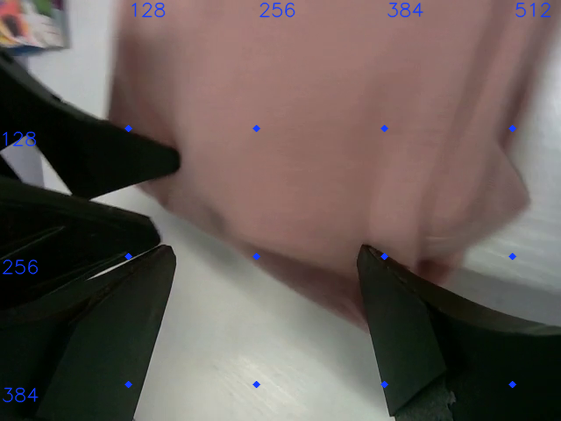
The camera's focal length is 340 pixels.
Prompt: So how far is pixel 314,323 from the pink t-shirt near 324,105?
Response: 0.116 metres

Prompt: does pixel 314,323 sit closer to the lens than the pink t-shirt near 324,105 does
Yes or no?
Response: no

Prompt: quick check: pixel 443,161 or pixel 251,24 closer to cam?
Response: pixel 443,161

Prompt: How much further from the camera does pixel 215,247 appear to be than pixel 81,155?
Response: 0.037 metres

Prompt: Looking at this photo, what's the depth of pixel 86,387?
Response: 0.083 metres

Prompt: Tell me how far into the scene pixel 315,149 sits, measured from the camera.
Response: 0.156 metres

